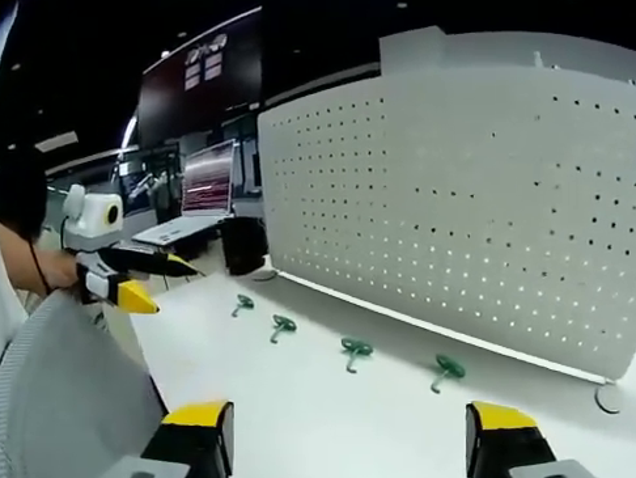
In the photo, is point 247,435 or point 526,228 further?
point 526,228

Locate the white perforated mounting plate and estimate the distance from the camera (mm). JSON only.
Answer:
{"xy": [473, 203], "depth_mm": 296}

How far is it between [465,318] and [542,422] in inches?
7.23

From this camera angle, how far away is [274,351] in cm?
36.1

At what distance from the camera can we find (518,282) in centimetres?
26.8

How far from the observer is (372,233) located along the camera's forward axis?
0.420 meters

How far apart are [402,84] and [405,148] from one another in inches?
3.67

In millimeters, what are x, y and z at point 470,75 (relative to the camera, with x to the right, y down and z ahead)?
(173, -206, 254)

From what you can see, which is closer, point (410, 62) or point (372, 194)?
point (372, 194)

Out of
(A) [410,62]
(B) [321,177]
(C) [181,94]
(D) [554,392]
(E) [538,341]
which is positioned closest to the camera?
(D) [554,392]

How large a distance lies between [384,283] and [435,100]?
28.5cm

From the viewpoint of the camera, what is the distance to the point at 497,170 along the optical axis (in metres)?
0.264

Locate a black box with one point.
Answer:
(244,245)

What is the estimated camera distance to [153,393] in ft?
0.929

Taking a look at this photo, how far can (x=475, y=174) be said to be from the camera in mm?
286

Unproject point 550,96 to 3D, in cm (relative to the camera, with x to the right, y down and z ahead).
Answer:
(24.3, -17.1, 19.2)

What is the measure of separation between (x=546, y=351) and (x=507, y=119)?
294 mm

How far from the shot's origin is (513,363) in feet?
0.886

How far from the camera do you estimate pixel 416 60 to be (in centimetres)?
232.5
